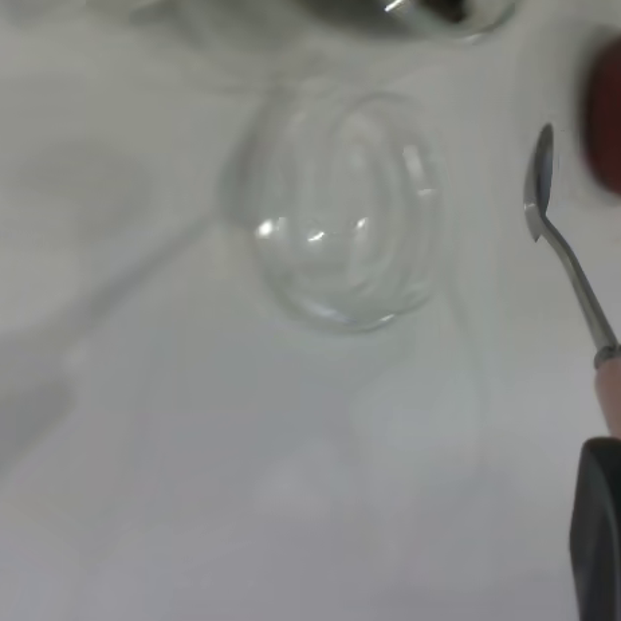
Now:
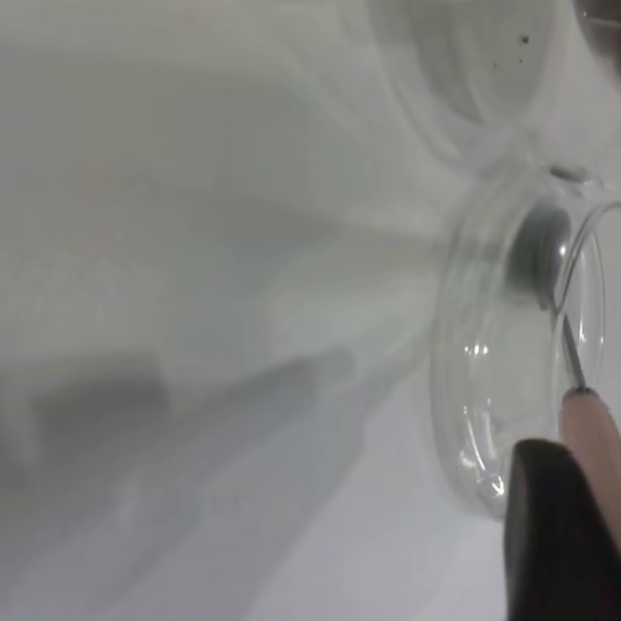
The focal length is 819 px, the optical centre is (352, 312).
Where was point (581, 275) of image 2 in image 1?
[432, 142]
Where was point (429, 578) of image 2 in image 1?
[297, 386]
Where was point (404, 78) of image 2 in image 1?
[185, 31]
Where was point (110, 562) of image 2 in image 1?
[3, 380]
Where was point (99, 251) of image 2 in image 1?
out of view
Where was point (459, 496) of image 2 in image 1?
[317, 327]
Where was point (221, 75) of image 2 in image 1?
[15, 71]
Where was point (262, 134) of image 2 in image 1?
[58, 102]
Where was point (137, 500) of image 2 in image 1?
[13, 343]
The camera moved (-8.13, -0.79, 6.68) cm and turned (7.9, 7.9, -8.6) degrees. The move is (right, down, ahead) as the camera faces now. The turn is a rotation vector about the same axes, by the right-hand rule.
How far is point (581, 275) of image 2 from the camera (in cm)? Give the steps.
Match in image 1: (432, 142)
Lens distortion: small
Without the rotation = (432, 142) rotated by (-7.9, -7.9, 8.6) degrees = (334, 263)
Disparity in x = 334 − 581 = -247 px
Pixels from centre = 334 − 352 = -18 px
Depth = (focal length × move right − pixels from centre × move ahead) ÷ disparity = (819 × (-8.13) − (-18) × 6.68) ÷ (-247) = (-6658.47 − (-120.24)) ÷ (-247) = -6538.23 ÷ (-247) = 26.5 cm
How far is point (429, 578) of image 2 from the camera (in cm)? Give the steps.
Match in image 1: (297, 386)
Lens distortion: small
Without the rotation = (297, 386) rotated by (-7.9, -7.9, 8.6) degrees = (160, 486)
Disparity in x = 160 − 429 = -269 px
Pixels from centre = 160 − 352 = -192 px
Depth = (focal length × move right − pixels from centre × move ahead) ÷ disparity = (819 × (-8.13) − (-192) × 6.68) ÷ (-269) = (-6658.47 − (-1282.56)) ÷ (-269) = -5375.91 ÷ (-269) = 20.0 cm
